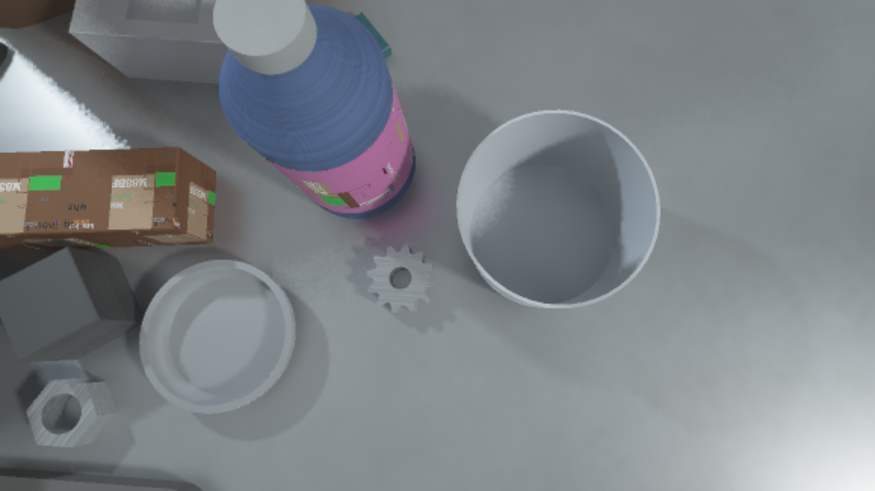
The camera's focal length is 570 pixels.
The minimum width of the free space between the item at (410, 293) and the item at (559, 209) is 0.9 inches.
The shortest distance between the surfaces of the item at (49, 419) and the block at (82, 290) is 0.4 inches.
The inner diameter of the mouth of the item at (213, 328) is 2.9 inches.
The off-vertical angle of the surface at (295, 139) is 34°.
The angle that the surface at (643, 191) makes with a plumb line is 3°.
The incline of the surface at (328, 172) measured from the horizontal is 90°.
